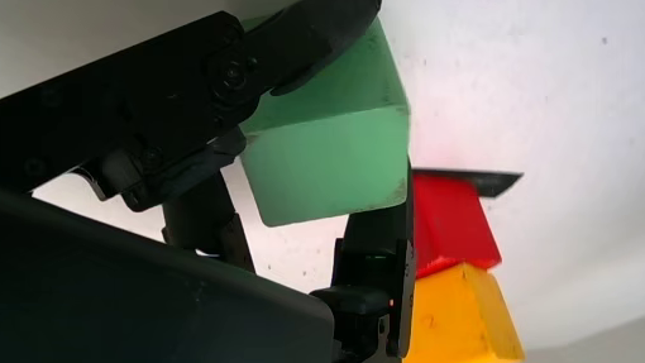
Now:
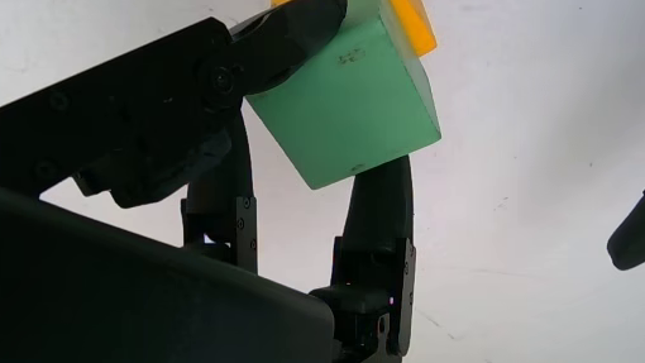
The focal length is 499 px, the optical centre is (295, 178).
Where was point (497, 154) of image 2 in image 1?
[542, 261]
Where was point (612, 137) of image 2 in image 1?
[641, 239]
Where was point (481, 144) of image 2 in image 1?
[529, 260]
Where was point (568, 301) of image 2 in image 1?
[591, 307]
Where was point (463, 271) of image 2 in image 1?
hidden
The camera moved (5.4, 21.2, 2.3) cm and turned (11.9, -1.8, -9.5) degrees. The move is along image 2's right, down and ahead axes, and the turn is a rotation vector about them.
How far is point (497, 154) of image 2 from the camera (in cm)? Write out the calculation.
Match in image 1: (542, 261)
Lens distortion: small
Corrected for the turn = (542, 261) rotated by (-11.9, 1.8, 9.5) degrees = (552, 421)
Parallax in y = 421 − 154 = 267 px
Pixels from centre = 421 − 178 = 243 px
Depth = (focal length × move down − pixels from centre × move ahead) / parallax = (499 × 21.2 − 243 × 2.3) / 267 = (10578.8 − 558.9) / 267 = 10019.9 / 267 = 37.5 cm
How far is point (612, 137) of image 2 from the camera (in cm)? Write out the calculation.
Match in image 1: (641, 239)
Lens distortion: small
Corrected for the turn = (641, 239) rotated by (-11.9, 1.8, 9.5) degrees = (662, 415)
Parallax in y = 415 − 137 = 278 px
Pixels from centre = 415 − 178 = 237 px
Depth = (focal length × move down − pixels from centre × move ahead) / parallax = (499 × 21.2 − 237 × 2.3) / 278 = (10578.8 − 545.1) / 278 = 10033.7 / 278 = 36.1 cm
